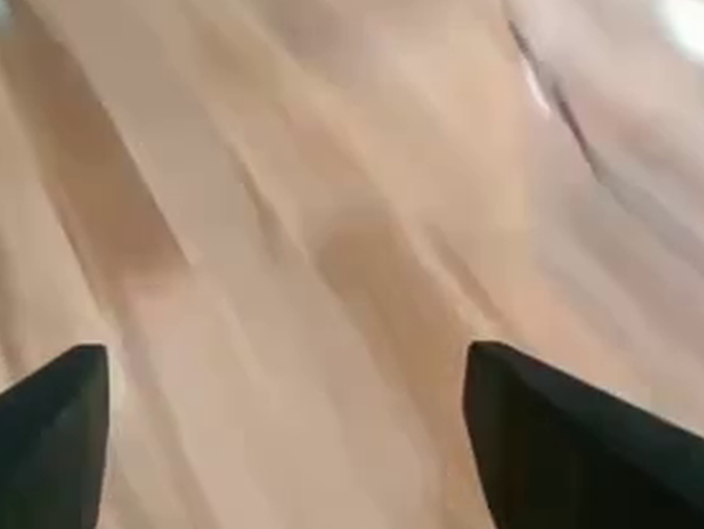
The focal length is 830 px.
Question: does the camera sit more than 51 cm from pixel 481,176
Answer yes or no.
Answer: no

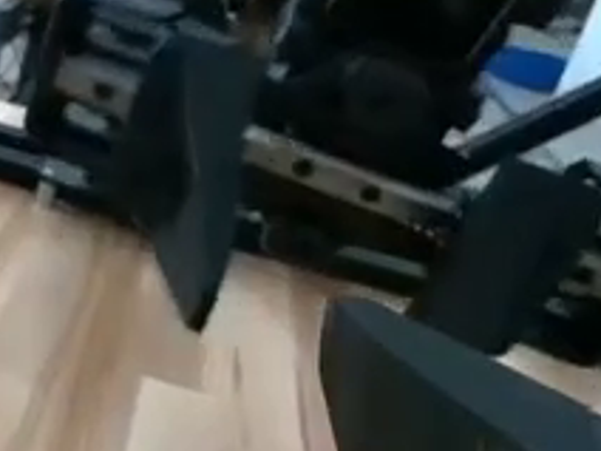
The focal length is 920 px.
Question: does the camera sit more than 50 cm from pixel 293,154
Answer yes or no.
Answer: no

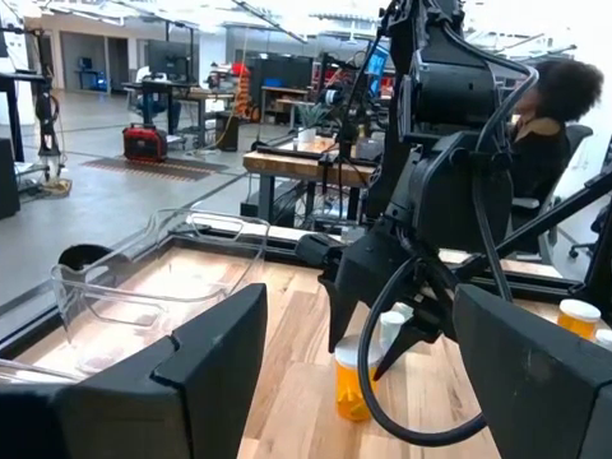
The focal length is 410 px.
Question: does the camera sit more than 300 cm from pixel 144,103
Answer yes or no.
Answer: yes

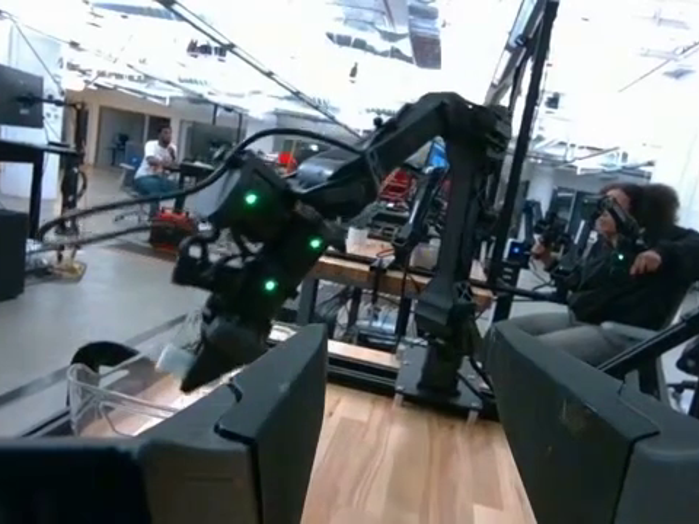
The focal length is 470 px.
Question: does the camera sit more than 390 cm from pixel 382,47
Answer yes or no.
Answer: yes

